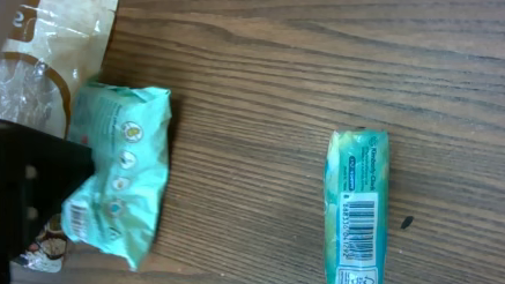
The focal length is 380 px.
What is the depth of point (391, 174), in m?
0.204
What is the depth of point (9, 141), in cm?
14.5
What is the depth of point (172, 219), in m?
0.256
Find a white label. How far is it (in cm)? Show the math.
Location: (358, 203)
Edges: (356, 264), (359, 193)
Apparent size = sqrt((359 - 356)^2 + (264 - 193)^2) = 71 px
Physical size: about 3.1 cm
Depth = focal length * physical size / apparent size = 380 * 3.1 / 71 = 16.6 cm
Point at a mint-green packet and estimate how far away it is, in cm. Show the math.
Location: (358, 156)
Edges: (325, 215), (386, 215)
Apparent size = 386 - 325 = 61 px
Physical size: about 2.6 cm
Depth = focal length * physical size / apparent size = 380 * 2.6 / 61 = 16.2 cm
